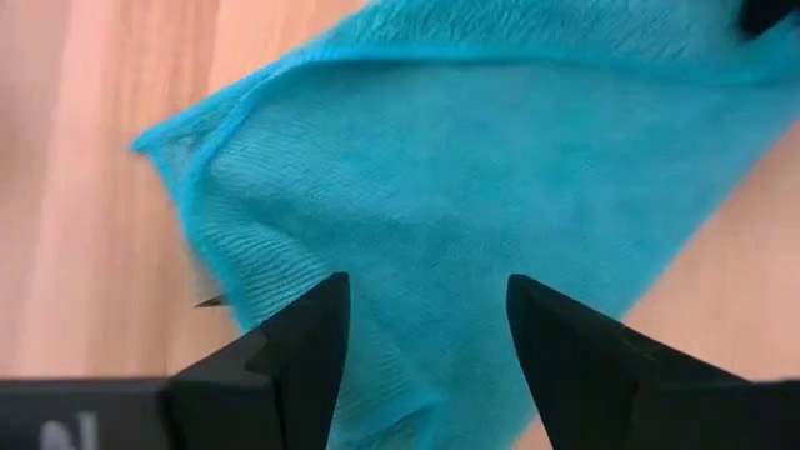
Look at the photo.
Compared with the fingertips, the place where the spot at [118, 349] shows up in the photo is lower.
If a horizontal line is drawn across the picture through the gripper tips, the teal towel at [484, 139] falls above it.
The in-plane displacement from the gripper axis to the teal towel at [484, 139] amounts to 1.8 cm to the right and 3.5 cm up.
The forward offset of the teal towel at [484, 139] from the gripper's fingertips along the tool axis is 4.5 cm.
